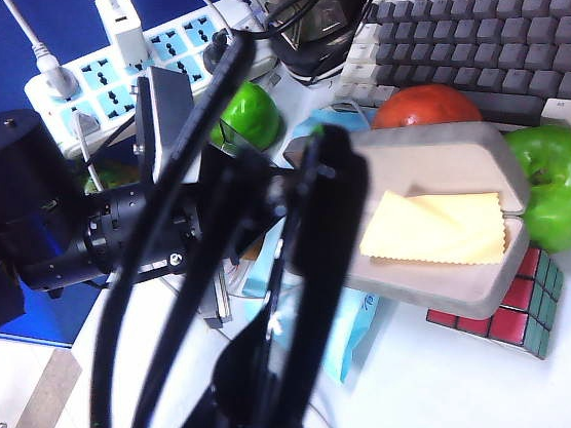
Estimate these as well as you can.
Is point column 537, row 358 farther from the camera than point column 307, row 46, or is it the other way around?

point column 307, row 46

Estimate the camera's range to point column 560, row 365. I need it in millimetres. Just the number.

289

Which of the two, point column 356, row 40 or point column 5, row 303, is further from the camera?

point column 356, row 40

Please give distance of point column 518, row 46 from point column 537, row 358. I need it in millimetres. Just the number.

214

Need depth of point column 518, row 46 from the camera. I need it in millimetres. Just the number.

330

